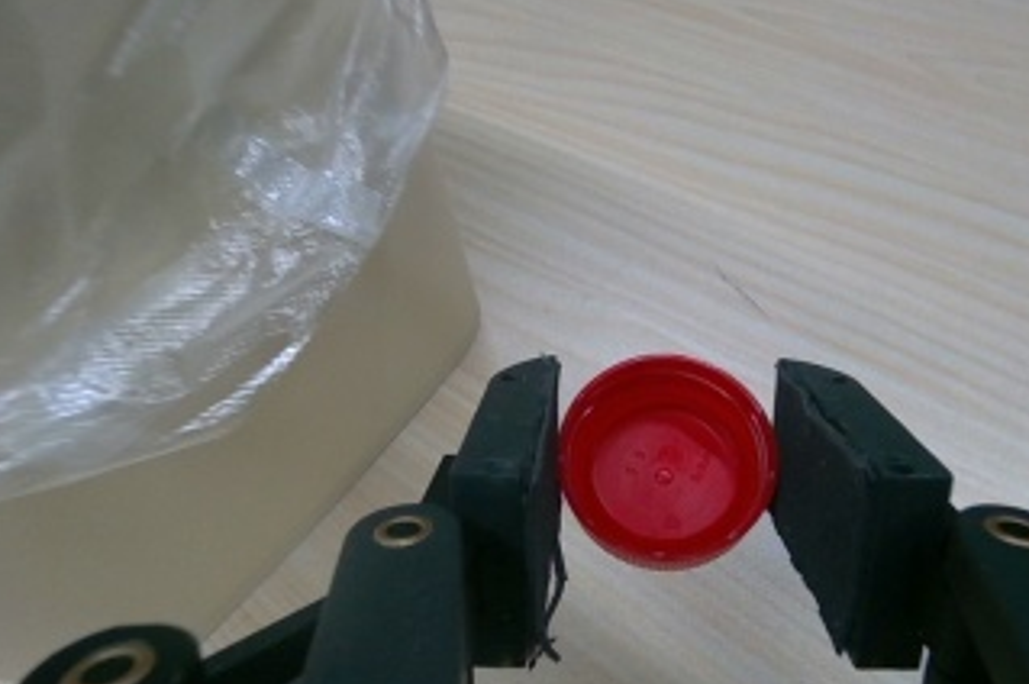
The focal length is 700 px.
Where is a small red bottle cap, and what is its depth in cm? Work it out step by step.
Position in the image: (666, 440)
Opposite edges: (669, 356), (669, 566)
Size in pixels = 566 − 356 = 210 px
True size ≈ 2.8 cm
Distance = focal length × true size / size in pixels = 700 × 2.8 / 210 = 9.3 cm
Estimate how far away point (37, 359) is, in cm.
9.3
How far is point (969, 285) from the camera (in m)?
0.200
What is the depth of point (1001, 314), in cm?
19.4
